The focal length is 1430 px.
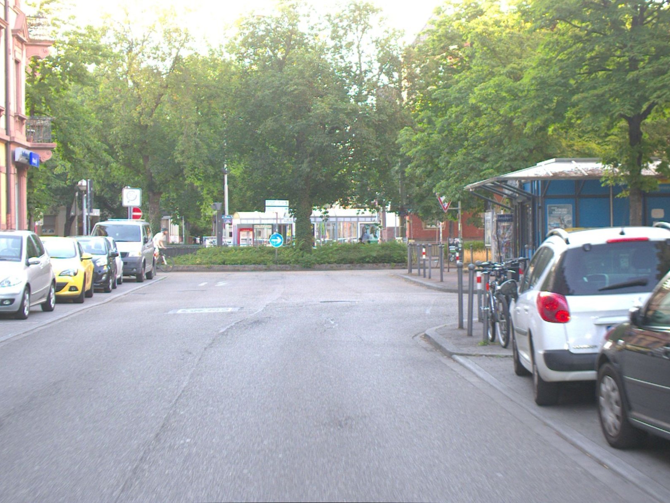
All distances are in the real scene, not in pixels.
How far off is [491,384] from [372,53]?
4999 centimetres

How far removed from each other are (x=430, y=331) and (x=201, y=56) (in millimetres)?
40797

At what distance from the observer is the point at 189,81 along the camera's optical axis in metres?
61.7

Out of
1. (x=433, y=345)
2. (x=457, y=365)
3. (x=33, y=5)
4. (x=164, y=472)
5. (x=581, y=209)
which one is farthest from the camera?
(x=33, y=5)

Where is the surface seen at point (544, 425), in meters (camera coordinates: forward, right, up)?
(11.75, 1.71, -1.41)

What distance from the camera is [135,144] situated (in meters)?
65.2

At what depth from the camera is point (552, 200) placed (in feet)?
120

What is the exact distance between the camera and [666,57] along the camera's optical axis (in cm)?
3357

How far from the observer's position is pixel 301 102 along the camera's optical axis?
60.6 metres

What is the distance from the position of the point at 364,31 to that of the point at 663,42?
32613mm

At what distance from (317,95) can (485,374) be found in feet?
150

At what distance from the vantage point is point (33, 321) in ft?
81.8

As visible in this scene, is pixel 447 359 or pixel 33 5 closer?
pixel 447 359

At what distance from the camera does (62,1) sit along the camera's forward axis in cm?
5401

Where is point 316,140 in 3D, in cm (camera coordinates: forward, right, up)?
(6252, -79, 481)

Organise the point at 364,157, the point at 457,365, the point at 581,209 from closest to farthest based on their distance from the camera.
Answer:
the point at 457,365 → the point at 581,209 → the point at 364,157

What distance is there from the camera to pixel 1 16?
4449 centimetres

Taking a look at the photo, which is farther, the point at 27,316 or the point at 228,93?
the point at 228,93

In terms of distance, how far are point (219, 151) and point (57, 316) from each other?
117 ft

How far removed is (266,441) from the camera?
1055cm

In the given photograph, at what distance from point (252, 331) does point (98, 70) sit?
114ft

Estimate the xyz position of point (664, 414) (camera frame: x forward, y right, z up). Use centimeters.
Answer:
(908, 207, -102)

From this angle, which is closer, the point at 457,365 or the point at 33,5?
the point at 457,365
